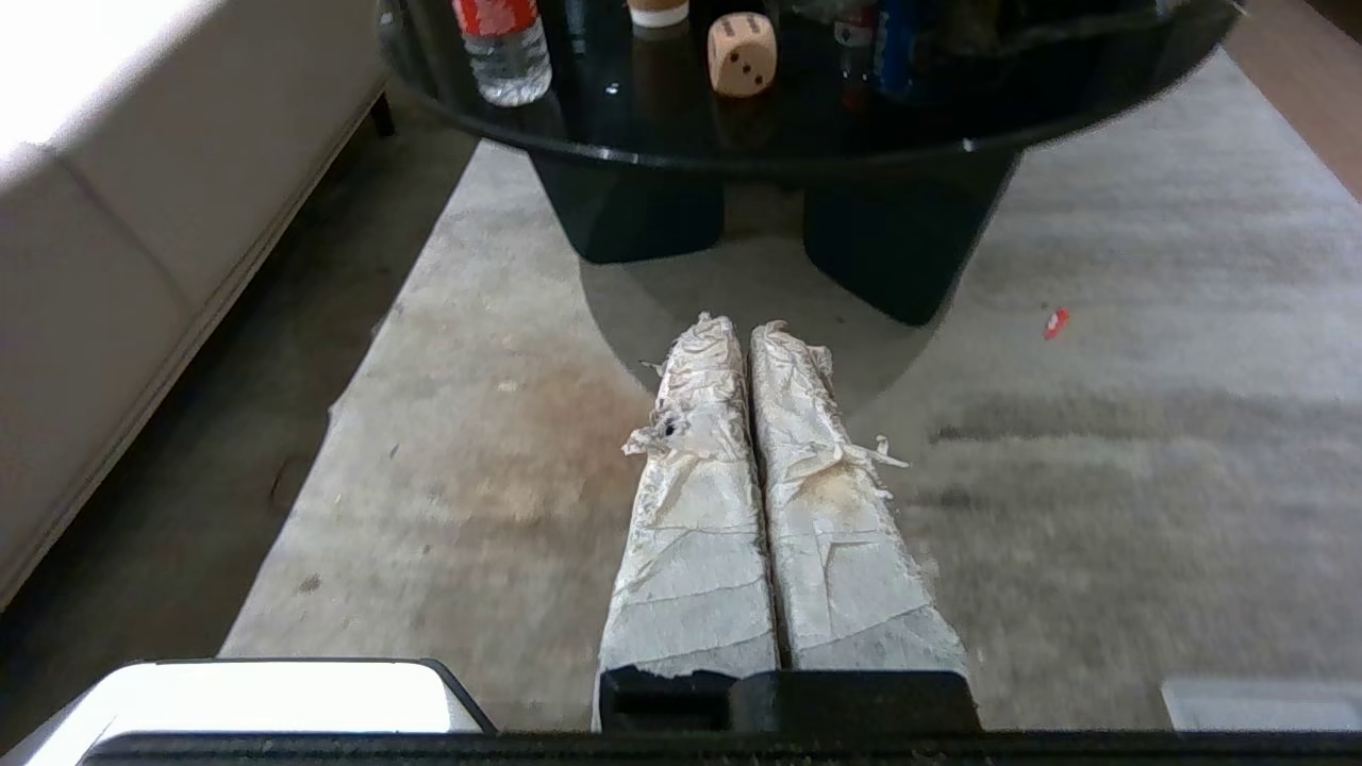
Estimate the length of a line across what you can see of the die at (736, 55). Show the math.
Physical size ≈ 5.6 cm
Edges: (708, 55), (777, 55)
Size in the image = 777 − 708 = 69 px
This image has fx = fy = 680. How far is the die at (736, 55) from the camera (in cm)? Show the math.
Distance from the camera = focal length × physical size / size in the image = 680 × 5.6 / 69 = 55.2 cm
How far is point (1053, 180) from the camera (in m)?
1.163
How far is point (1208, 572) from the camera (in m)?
0.713
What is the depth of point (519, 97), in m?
0.593
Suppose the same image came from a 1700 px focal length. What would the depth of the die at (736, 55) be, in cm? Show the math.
Distance from the camera = focal length × physical size / size in the image = 1700 × 5.6 / 69 = 138.0 cm
